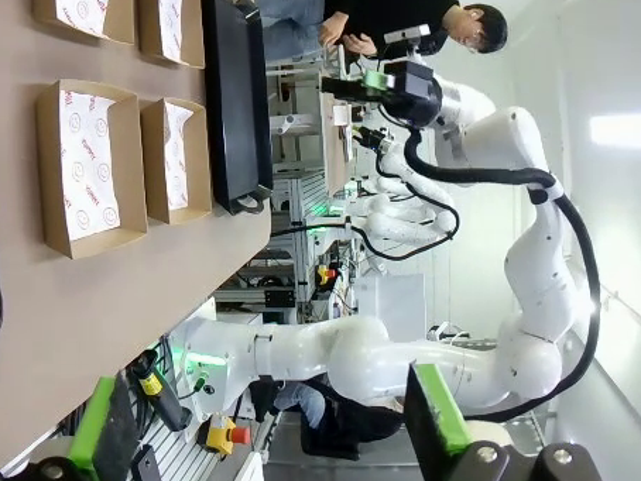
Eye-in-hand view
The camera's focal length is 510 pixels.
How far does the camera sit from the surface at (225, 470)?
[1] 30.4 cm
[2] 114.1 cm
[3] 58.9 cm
2
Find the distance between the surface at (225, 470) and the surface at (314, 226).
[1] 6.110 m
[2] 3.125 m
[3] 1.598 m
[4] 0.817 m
3
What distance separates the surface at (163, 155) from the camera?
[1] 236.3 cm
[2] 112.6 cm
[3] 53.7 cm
3
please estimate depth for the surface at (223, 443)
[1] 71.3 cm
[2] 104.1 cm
2
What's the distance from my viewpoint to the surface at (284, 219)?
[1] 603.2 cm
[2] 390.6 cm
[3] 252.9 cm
3
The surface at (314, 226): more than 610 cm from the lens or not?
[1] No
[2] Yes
1
